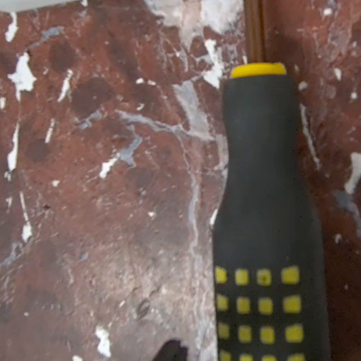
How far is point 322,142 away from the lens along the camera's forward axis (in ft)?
0.356

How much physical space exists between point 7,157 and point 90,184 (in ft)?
0.106

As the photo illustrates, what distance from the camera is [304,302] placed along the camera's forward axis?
0.093m

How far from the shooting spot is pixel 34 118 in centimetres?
15.0

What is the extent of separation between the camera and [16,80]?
5.99 inches

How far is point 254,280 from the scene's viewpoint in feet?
0.310

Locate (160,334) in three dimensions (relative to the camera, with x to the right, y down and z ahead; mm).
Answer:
(-4, 41, 138)

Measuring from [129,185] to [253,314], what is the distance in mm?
58

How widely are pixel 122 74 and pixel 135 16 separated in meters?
0.017

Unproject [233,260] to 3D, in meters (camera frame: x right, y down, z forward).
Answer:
(0.012, 0.016, 0.097)

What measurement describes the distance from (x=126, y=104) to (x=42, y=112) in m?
0.031

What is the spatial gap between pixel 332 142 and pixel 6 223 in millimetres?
110

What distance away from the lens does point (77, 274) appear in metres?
0.150

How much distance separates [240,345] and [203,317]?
0.113ft

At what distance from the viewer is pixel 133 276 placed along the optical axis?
5.53 inches

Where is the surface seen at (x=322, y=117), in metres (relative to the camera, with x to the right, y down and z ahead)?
(0.037, -0.015, 0.108)

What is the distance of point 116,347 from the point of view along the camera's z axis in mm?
146

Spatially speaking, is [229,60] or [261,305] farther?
[229,60]

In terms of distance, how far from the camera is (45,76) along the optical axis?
147mm
